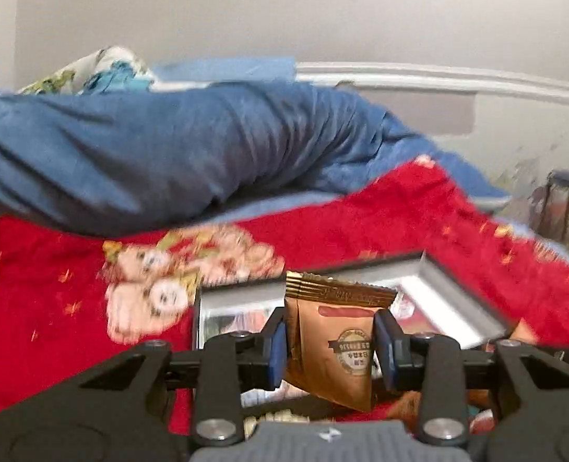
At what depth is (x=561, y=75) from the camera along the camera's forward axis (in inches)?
53.34

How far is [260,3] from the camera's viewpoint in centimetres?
120.5

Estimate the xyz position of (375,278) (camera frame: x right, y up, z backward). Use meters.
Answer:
(0.124, -0.066, -0.522)

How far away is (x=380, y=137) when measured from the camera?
103.2 cm

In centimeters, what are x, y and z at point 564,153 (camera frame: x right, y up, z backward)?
(131.1, 36.8, -147.2)

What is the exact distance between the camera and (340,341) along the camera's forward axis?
136 mm

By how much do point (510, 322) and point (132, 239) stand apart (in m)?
0.649

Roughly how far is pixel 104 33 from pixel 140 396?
148.0 cm

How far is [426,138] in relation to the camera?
1.000 m

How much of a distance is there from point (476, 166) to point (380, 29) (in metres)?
0.682

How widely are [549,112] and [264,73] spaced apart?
126.9cm

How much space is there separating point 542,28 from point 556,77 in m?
0.243

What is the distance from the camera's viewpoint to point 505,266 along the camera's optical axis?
53.9 centimetres

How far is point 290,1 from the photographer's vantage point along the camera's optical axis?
120.9 cm

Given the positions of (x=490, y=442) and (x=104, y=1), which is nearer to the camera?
(x=490, y=442)

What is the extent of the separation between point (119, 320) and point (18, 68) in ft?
4.317

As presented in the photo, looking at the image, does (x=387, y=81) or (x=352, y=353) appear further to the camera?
(x=387, y=81)

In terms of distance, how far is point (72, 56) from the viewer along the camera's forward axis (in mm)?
1190

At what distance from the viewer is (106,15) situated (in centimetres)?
115.8

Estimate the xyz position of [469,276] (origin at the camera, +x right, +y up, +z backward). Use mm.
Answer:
(269, -68, -523)

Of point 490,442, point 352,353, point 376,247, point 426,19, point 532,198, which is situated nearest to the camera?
point 490,442

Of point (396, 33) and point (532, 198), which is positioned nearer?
point (396, 33)

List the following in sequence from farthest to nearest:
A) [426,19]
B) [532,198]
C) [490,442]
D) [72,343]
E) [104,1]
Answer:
[532,198] → [426,19] → [104,1] → [72,343] → [490,442]
